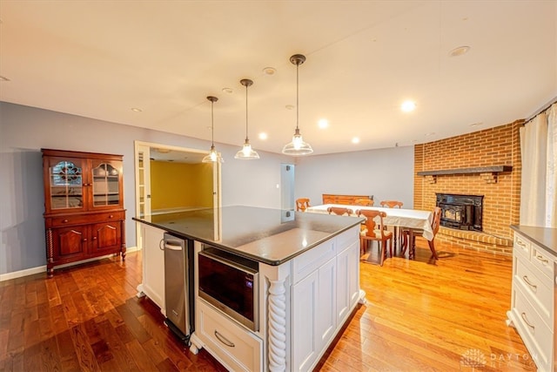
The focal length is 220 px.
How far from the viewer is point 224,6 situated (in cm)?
126

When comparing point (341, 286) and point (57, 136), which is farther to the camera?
point (57, 136)

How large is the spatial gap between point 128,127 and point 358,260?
13.7ft

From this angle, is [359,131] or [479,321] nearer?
[479,321]

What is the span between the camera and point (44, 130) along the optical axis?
3023 millimetres

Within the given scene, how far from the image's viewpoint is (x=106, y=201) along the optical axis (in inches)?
132

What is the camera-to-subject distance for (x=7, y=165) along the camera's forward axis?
2781mm

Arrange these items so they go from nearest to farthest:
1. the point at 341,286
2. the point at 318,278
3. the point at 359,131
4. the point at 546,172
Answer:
1. the point at 318,278
2. the point at 341,286
3. the point at 546,172
4. the point at 359,131

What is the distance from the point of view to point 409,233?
3561mm

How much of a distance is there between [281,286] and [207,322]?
784 mm

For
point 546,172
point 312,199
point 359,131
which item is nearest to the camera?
point 546,172

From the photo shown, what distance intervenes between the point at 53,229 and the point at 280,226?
124 inches

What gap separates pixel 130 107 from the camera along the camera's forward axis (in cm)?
291

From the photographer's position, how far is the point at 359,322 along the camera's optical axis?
1.98 meters

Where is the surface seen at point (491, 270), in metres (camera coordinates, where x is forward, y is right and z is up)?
(3.08, 3.00, -1.19)

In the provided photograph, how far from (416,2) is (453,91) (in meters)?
1.56

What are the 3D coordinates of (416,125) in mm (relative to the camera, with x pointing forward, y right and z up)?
(3719, 2346, 1021)

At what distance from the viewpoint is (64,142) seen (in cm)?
319

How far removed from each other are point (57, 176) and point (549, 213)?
20.8 ft

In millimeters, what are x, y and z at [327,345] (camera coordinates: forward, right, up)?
(1633, 367, -1189)

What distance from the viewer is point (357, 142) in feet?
17.0

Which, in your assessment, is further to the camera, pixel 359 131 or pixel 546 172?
pixel 359 131

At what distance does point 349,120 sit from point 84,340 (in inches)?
154
